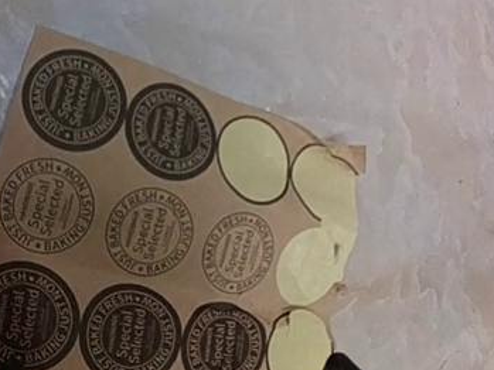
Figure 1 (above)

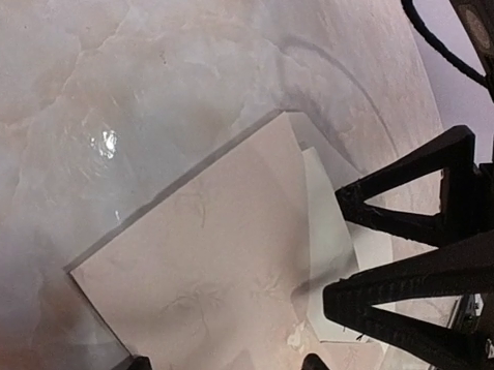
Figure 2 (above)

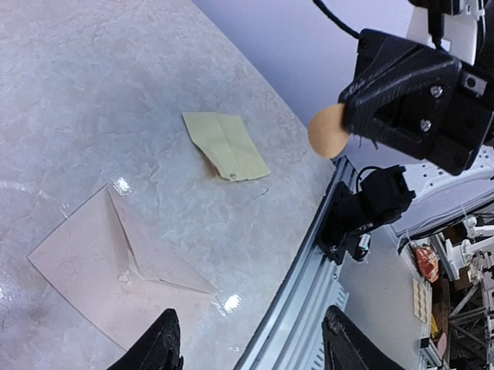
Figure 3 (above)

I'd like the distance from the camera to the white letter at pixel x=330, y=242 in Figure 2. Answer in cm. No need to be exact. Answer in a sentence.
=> The distance from the camera to the white letter at pixel x=330, y=242 in Figure 2 is 18 centimetres.
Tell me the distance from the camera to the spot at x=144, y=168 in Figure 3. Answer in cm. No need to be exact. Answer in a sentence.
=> Seen from the camera, the spot at x=144, y=168 in Figure 3 lies at a depth of 29 centimetres.
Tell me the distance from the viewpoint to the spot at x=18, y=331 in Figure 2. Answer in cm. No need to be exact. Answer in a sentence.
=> From the lens, the spot at x=18, y=331 in Figure 2 is about 7 centimetres away.
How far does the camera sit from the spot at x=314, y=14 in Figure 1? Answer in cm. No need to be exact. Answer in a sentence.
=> The range from the camera to the spot at x=314, y=14 in Figure 1 is 17 centimetres.
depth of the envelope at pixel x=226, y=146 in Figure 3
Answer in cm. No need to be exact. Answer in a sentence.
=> The depth of the envelope at pixel x=226, y=146 in Figure 3 is 39 centimetres.
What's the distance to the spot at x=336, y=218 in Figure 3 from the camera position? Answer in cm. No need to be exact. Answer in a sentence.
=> Looking through the camera, the spot at x=336, y=218 in Figure 3 is about 47 centimetres away.
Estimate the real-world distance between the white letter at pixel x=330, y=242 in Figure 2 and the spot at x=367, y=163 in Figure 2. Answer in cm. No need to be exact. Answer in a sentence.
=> The spot at x=367, y=163 in Figure 2 lies at a distance from the white letter at pixel x=330, y=242 in Figure 2 of about 8 centimetres.
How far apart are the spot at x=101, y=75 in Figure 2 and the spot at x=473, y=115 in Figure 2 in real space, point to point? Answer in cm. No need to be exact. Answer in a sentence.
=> The real-world distance between the spot at x=101, y=75 in Figure 2 and the spot at x=473, y=115 in Figure 2 is approximately 55 centimetres.
